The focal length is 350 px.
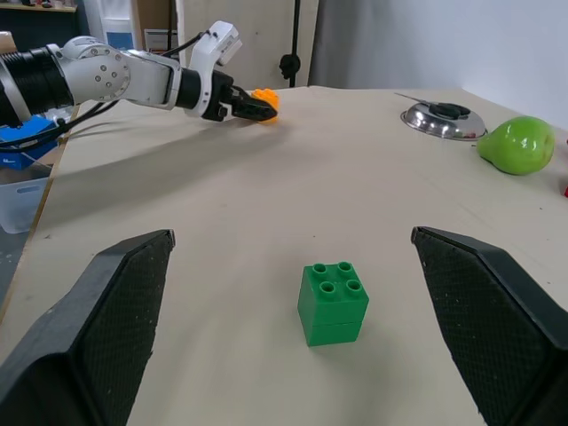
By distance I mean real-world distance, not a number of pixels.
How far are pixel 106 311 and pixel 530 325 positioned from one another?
7.5cm

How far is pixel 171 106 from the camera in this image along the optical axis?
425 mm

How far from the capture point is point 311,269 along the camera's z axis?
21.5 cm

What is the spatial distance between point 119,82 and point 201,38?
0.127m

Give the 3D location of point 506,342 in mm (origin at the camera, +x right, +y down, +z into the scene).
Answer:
(43, 25, 65)

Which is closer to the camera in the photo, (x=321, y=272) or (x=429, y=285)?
(x=429, y=285)

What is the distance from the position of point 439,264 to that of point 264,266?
7.37 inches

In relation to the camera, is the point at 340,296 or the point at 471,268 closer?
the point at 471,268

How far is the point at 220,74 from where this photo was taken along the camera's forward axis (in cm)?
44.6

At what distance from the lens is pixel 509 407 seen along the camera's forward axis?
64 mm

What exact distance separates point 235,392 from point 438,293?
13.8cm

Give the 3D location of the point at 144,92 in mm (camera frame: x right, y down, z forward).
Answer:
(-153, -134, 394)

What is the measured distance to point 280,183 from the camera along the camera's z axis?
1.231 ft

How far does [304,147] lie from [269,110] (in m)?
0.090

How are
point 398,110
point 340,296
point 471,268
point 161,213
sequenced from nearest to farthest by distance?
point 471,268 < point 340,296 < point 161,213 < point 398,110

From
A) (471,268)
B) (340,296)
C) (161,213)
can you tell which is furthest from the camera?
(161,213)

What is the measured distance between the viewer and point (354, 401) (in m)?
0.186

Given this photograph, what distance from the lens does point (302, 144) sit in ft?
1.544

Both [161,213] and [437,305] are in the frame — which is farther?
[161,213]

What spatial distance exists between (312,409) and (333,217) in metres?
0.179

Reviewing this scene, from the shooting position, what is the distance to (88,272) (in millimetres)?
70

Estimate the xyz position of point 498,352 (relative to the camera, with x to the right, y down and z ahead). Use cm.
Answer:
(4.2, 2.7, 6.7)

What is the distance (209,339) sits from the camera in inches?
8.33
